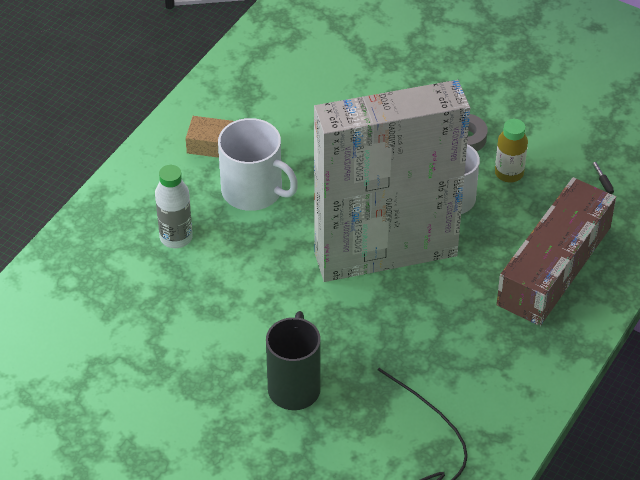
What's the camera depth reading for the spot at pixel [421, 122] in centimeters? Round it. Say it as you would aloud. Two hundred twenty-eight centimetres.
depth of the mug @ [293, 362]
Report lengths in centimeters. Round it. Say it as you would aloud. Two hundred twenty-six centimetres.
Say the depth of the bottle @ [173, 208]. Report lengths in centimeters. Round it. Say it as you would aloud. Two hundred forty-five centimetres.
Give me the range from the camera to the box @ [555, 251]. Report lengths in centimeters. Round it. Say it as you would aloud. Two hundred forty-two centimetres.
